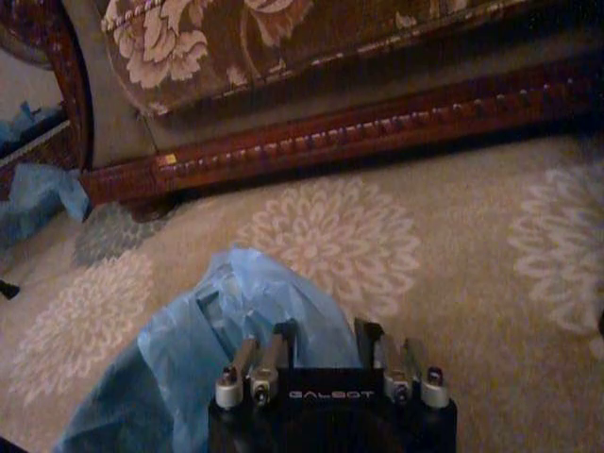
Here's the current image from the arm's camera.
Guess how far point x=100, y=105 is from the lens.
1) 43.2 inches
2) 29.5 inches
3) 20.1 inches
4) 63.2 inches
2)
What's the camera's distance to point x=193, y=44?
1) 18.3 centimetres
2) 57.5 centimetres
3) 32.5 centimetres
2)
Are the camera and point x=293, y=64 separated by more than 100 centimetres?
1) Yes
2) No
2)
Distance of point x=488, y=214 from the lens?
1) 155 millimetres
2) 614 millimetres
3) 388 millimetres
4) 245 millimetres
2)
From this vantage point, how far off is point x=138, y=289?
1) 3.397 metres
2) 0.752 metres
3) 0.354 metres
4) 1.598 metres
2)
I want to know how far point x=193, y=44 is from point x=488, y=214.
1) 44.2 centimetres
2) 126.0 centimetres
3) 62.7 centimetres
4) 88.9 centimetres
3)
